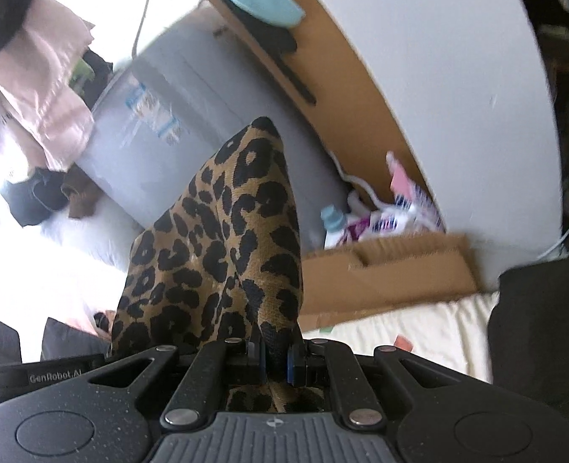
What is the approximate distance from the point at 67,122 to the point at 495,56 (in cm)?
74.4

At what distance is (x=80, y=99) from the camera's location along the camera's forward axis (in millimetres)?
517

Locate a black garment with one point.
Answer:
[552, 337]

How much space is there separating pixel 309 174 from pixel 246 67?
31.5 centimetres

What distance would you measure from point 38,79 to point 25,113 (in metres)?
0.081

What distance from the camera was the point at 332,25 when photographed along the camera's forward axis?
20.99 inches

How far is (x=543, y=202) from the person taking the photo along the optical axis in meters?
0.379

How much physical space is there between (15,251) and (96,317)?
39.8 centimetres

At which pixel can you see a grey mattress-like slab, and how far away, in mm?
(179, 134), 592 mm

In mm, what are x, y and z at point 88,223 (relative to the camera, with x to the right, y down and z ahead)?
(-600, -35, 833)

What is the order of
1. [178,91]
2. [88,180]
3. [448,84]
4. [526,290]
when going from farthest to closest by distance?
[88,180], [178,91], [526,290], [448,84]

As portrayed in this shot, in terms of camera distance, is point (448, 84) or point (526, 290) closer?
point (448, 84)

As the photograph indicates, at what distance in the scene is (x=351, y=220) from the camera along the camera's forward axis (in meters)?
0.686

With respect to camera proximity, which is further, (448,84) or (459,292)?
(459,292)

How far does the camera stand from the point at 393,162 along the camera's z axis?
26.19 inches

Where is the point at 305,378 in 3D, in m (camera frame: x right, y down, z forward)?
(0.007, 0.045, 0.089)

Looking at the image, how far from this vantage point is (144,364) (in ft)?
0.248

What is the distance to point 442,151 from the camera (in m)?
0.389

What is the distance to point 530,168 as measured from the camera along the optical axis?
1.155 feet
